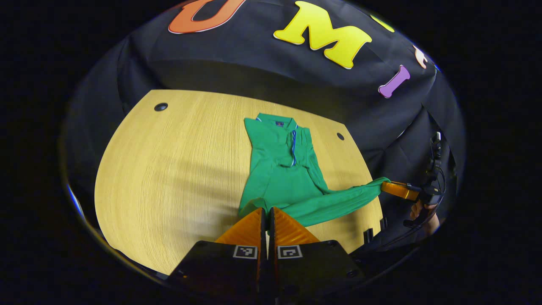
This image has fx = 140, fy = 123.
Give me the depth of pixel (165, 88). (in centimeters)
about 39.3 cm
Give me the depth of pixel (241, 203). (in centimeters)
about 27.8 cm
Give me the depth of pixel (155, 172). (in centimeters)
about 23.5 cm
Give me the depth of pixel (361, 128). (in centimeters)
about 70.0 cm
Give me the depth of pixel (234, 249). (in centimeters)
about 6.1 cm
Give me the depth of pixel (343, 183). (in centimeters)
about 43.1 cm
